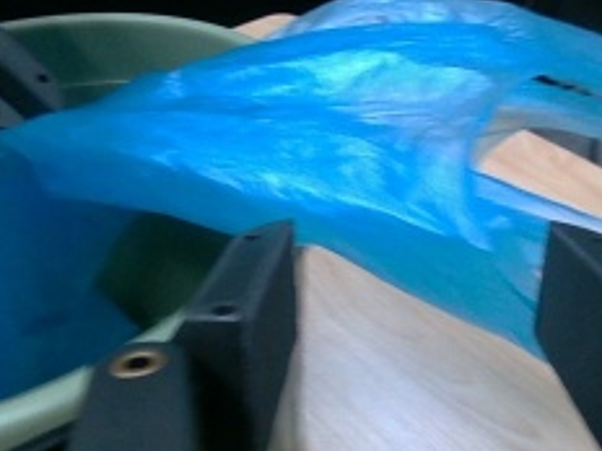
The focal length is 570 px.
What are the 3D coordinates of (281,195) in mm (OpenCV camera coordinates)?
(-5, -8, 159)

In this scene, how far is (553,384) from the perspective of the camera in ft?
1.063

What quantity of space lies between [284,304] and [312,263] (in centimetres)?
32.9

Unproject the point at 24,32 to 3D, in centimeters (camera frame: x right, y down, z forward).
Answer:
(-12.4, -8.7, 27.1)

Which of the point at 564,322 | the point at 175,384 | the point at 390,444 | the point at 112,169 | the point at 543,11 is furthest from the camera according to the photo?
the point at 543,11

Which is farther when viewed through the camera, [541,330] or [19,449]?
[541,330]

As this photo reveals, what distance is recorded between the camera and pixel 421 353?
1.149ft

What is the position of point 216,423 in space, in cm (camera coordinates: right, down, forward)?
(-1.1, 2.6, 7.5)

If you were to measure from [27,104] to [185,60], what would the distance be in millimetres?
89

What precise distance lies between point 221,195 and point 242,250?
7.6 centimetres

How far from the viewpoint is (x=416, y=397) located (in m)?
0.329

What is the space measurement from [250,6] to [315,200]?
146.5 cm

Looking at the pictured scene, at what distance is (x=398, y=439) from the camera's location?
310 millimetres

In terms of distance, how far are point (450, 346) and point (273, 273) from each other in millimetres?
294

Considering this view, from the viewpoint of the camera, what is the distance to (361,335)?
36.5cm

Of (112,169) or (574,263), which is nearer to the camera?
(574,263)

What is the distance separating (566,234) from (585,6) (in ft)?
5.958

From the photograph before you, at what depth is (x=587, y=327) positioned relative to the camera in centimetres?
8.0

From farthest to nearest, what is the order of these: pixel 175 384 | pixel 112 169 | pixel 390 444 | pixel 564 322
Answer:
pixel 390 444
pixel 112 169
pixel 564 322
pixel 175 384

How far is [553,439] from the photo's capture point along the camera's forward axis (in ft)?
0.982

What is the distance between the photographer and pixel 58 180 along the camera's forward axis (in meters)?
0.183

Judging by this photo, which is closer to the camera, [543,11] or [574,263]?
[574,263]

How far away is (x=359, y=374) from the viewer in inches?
13.54
